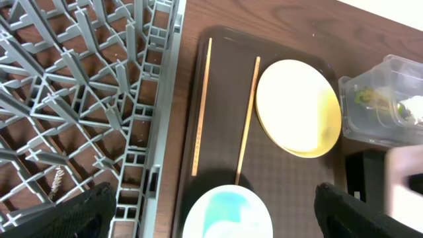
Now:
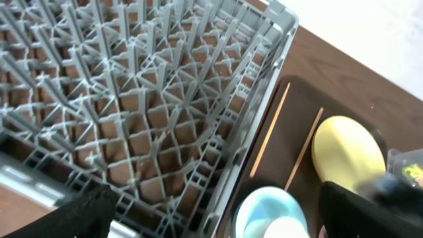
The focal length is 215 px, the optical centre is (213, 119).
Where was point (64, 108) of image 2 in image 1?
out of view
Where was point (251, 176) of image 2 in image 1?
[194, 174]
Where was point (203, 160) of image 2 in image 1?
[126, 183]
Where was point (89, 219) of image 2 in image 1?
on the gripper
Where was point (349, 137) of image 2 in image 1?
[296, 81]
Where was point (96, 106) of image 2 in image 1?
out of view
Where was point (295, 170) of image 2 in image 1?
[244, 144]
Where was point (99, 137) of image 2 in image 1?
out of view
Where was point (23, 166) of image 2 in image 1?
out of view
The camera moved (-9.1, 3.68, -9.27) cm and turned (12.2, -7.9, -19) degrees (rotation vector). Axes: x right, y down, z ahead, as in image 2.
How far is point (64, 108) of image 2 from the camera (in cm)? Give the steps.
In image 1: out of view, so can't triangulate
Depth ≈ 32.6 cm
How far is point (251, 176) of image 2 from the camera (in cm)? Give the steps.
In image 1: (194, 174)
Lens distortion: small
Without the rotation = (194, 174) rotated by (-12.2, 7.9, 19) degrees = (197, 220)
Shift in x = 197 - 251 = -54 px
Pixels from centre = 197 - 213 = -16 px
Depth = (focal length × move right - pixels from centre × move ahead) / shift = (215 × (-9.1) - (-16) × (-9.27)) / (-54) = (-1956.5 - 148.32) / (-54) = -2104.82 / (-54) = 39.0 cm
